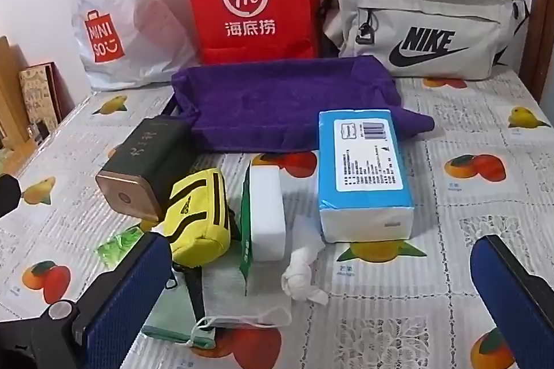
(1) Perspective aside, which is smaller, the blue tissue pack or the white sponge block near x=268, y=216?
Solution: white sponge block
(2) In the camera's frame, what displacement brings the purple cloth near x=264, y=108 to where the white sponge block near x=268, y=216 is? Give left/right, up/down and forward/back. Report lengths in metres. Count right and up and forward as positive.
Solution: (+0.044, -0.113, -0.254)
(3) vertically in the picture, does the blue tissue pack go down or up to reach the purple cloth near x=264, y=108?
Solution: up
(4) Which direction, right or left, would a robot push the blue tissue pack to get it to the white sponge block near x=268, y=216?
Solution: left
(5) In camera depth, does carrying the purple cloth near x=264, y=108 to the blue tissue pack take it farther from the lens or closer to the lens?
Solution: closer
